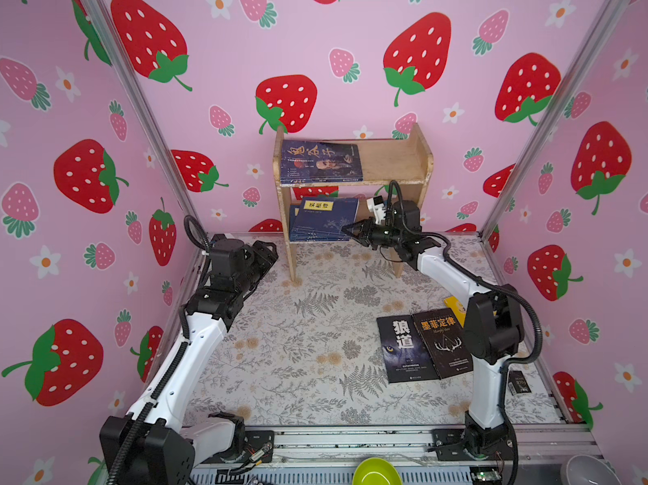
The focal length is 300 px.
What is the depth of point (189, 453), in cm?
43.7
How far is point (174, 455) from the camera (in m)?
0.399
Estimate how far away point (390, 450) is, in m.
0.750
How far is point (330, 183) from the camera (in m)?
0.767
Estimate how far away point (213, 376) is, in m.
0.874
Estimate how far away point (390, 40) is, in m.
0.776
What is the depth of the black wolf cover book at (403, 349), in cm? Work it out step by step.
Real size ≈ 13.4 cm
Endpoints: (382, 353), (424, 345)
Apparent size = sqrt((424 - 382)^2 + (353 - 345)^2) = 43 px
Distance from the camera = focal length * real size / apparent size = 300 * 13.4 / 43 = 93.5 cm
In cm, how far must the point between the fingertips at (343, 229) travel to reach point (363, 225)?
7.2
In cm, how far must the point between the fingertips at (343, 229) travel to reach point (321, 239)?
8.1
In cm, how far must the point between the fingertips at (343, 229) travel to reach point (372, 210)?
10.2
